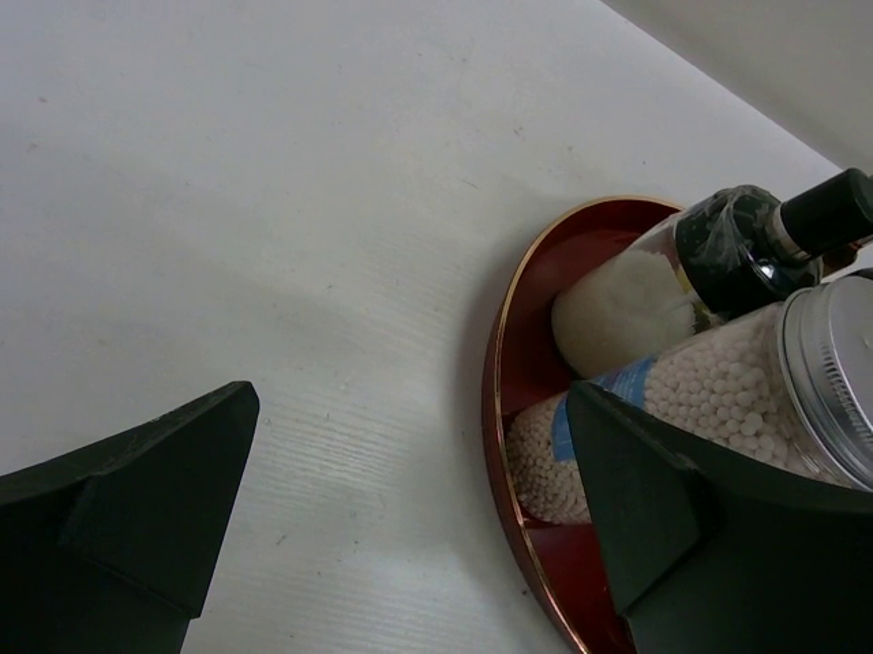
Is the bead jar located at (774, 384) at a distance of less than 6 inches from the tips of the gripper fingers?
yes
